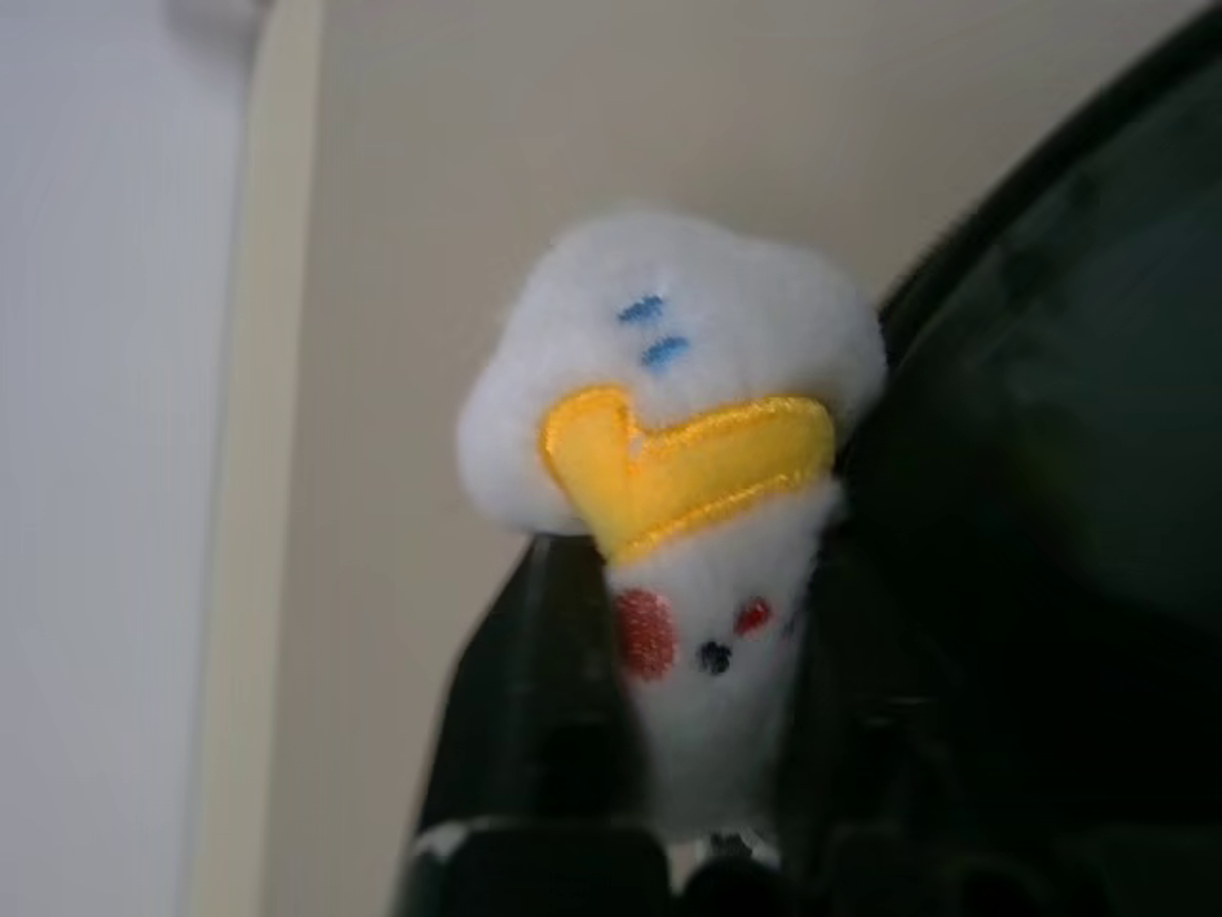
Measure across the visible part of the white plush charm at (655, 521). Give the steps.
True span ≈ 3.8 cm
Edge pixels: (462, 472), (811, 562)
Apparent span = √((811 − 462)² + (562 − 472)²) = 360 px
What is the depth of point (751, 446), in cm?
7.1
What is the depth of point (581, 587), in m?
0.068
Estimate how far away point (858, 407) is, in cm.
8.5
